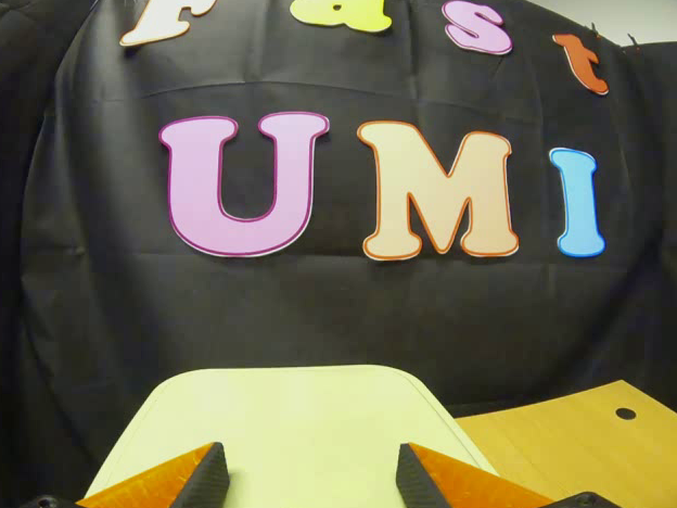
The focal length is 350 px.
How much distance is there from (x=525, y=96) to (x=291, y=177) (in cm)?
60.3

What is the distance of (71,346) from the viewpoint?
534 millimetres

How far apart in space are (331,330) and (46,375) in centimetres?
64.9

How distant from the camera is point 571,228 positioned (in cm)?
65.6

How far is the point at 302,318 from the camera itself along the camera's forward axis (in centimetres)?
61.2

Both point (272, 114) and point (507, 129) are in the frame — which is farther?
point (507, 129)

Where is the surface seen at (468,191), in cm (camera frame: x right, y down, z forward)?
(25.8, -14.4, 64.0)

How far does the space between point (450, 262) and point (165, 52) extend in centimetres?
76.8

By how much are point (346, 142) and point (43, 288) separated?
2.280 feet

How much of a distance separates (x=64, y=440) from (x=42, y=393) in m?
0.141

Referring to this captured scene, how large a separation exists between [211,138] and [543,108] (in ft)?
2.446

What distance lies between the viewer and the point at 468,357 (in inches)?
25.92

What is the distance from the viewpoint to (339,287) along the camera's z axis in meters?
0.615

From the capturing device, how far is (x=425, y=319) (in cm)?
64.2

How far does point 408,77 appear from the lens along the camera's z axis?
0.625 metres

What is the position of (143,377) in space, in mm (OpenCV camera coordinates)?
(-403, 284, 585)

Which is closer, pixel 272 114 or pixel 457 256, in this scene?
pixel 272 114

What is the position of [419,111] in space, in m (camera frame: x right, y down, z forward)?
(0.166, -0.330, 0.628)

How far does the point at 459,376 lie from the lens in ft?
2.172

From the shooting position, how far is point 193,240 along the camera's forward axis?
57.6cm
